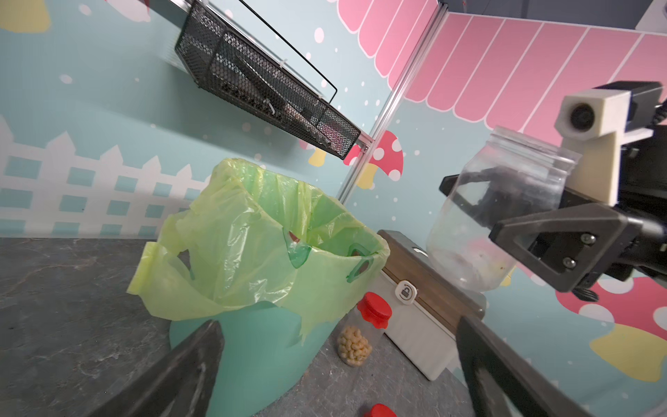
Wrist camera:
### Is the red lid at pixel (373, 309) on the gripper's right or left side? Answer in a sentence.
To bring the tool in line with the red lid at pixel (373, 309), nudge it right.

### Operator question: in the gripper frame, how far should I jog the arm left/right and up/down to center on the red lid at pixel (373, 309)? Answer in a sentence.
The in-plane displacement from the gripper axis to the red lid at pixel (373, 309) amounts to 73 mm to the right and 294 mm down.

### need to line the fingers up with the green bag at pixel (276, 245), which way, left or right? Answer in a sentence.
Measured against the claw, the green bag lies left.

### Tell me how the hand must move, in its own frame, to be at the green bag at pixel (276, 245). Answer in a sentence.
The fingertips will meet the green bag at pixel (276, 245) after a gripper-frame move of 52 mm to the left, 35 mm down and 103 mm forward.

